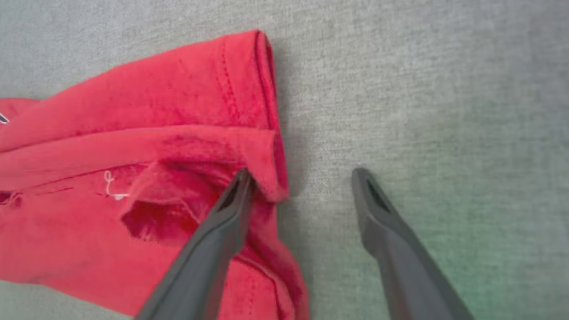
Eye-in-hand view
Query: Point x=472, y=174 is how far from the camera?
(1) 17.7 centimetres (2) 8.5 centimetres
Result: 2
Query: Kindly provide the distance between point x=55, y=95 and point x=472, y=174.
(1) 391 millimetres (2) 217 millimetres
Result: 2
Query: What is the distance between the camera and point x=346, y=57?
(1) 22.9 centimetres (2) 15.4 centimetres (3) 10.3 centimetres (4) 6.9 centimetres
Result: 3
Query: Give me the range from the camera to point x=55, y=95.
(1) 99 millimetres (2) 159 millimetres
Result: 2
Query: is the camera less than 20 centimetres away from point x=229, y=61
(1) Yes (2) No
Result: 1
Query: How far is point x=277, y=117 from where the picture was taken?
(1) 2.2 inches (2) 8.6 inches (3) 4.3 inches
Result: 3
